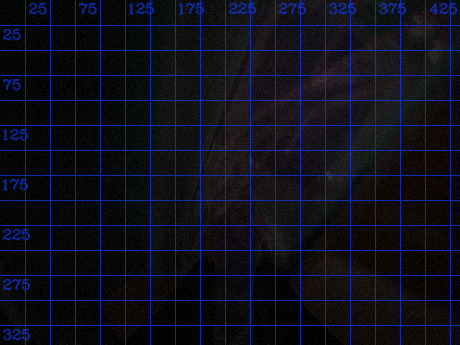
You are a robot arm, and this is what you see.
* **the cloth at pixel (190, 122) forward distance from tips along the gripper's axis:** 3.1 centimetres
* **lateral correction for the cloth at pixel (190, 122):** Left
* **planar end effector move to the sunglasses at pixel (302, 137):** Right by 2.0 centimetres / up by 4.3 centimetres
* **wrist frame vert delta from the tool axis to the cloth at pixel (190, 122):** Up by 4.1 centimetres
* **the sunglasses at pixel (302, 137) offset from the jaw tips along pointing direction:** 1.0 centimetres
